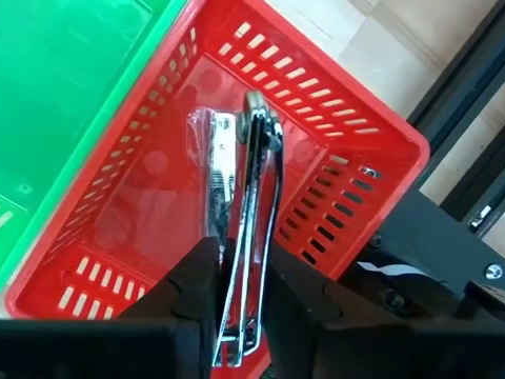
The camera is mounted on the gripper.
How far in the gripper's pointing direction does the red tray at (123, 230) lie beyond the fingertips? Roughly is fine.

0.07 meters

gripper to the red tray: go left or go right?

left

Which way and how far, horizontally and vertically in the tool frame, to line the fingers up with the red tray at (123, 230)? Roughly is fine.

left 0.06 meters, down 0.03 meters

